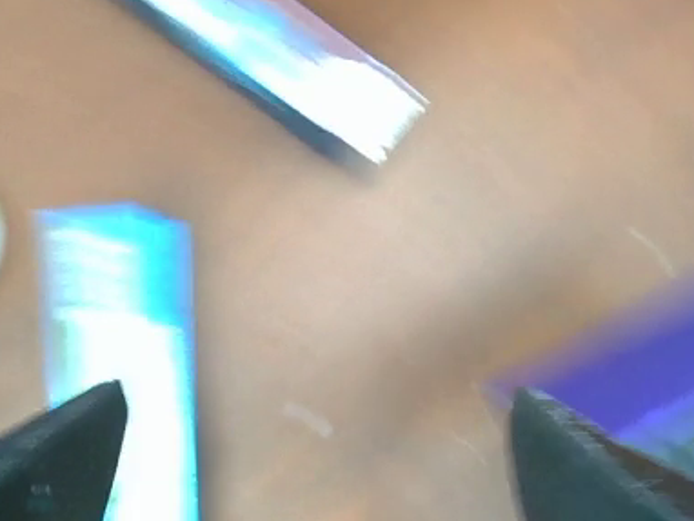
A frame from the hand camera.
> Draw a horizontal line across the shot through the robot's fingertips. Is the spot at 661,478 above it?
no
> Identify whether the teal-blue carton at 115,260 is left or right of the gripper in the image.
left
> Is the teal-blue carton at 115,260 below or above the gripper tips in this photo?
above
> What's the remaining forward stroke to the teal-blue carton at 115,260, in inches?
6.5 inches
